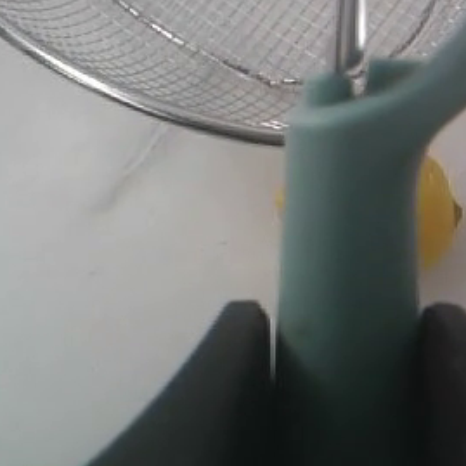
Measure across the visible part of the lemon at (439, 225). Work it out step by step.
True size ≈ 3.6 cm
Edge pixels: (439, 163), (439, 260)
Apparent size = 260 − 163 = 97 px
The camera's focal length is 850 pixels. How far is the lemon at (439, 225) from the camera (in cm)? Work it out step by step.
Depth = focal length × true size ÷ apparent size = 850 × 3.6 ÷ 97 = 31.5 cm
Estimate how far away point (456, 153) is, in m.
0.35
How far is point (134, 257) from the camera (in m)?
0.35
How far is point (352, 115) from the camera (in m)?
0.11
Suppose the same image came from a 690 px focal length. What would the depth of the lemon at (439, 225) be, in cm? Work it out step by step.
Depth = focal length × true size ÷ apparent size = 690 × 3.6 ÷ 97 = 25.6 cm
